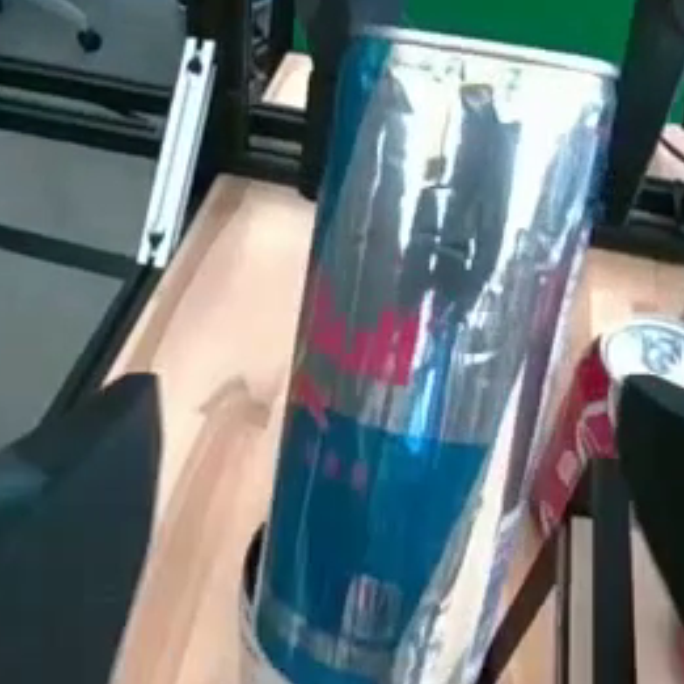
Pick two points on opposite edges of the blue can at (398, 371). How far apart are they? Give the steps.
Actual size ≈ 4.8 cm
Edge pixels: (294, 352), (541, 398)
Size in the image = √((541 − 294)² + (398 − 352)²) = 251 px
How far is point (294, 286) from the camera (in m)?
0.553
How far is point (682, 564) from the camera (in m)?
0.091
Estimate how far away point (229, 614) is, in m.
0.392
